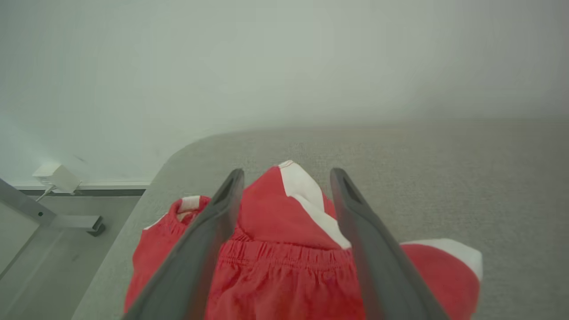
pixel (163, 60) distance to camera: 0.388 m
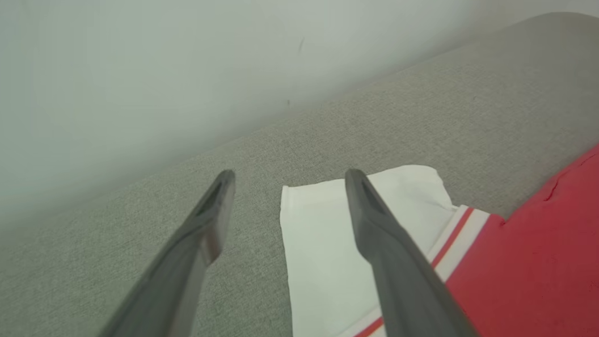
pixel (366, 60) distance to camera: 0.488 m
